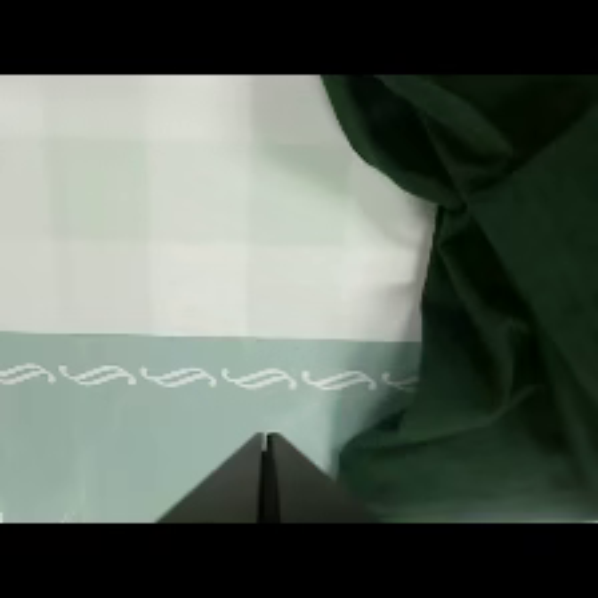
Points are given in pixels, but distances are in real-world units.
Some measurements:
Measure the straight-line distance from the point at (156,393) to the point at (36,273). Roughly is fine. ~0.07 m.
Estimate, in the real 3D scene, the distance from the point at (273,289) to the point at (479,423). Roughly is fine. ~0.10 m.
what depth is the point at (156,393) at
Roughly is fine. ~0.28 m.
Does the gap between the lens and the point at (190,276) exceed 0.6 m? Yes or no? No.
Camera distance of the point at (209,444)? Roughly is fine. ~0.29 m.
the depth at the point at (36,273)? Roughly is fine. ~0.26 m.
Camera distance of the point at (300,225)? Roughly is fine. ~0.26 m.
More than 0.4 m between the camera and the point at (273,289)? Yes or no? No.
